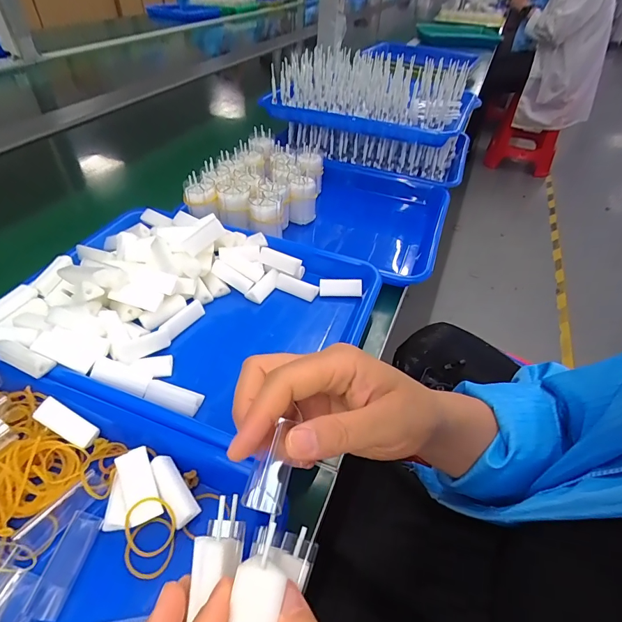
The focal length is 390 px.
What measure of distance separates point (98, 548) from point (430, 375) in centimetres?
55.2

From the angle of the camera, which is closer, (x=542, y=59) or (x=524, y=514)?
(x=524, y=514)

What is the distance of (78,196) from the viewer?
139.8cm

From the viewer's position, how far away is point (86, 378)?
0.313 m

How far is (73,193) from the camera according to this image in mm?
1386

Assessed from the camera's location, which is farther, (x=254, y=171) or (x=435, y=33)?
(x=435, y=33)

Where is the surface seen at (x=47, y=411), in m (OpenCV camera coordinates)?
(-0.194, 0.074, 0.287)

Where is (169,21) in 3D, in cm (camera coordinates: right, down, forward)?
(-81.7, -166.5, 224.2)

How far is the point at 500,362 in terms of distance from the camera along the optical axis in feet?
2.211

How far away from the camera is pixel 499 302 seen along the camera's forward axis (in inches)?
67.21

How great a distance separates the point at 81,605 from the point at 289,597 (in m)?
0.155

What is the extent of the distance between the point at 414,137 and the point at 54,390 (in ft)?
1.789

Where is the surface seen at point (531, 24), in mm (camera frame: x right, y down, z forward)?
(1125, -1468, 1991)

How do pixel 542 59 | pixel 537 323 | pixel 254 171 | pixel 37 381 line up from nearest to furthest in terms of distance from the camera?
1. pixel 37 381
2. pixel 254 171
3. pixel 537 323
4. pixel 542 59

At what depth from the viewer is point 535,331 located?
178.5cm

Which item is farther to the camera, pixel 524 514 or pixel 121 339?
pixel 121 339

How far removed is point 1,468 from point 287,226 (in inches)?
15.68

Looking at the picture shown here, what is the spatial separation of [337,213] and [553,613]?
539mm

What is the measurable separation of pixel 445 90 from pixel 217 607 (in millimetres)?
750

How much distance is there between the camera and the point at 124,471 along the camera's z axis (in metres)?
0.258

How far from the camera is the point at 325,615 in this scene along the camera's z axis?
0.989 ft

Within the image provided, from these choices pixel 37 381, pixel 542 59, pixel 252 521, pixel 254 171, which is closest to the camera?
pixel 252 521

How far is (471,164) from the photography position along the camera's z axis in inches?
100.44
